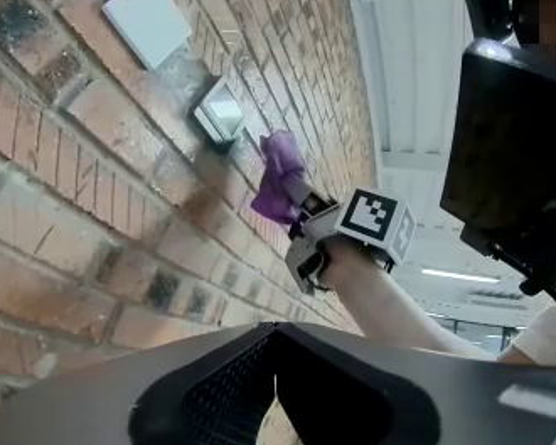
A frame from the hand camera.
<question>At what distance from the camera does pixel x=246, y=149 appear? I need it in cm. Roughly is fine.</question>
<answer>Roughly 44 centimeters</answer>
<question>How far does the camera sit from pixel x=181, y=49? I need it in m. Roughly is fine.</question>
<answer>Roughly 0.26 meters</answer>
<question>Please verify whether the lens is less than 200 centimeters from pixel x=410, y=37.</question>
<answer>Yes</answer>
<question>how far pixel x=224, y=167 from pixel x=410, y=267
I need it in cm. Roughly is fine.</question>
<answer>Roughly 326 centimeters</answer>
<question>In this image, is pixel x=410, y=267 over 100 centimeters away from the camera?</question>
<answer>Yes</answer>
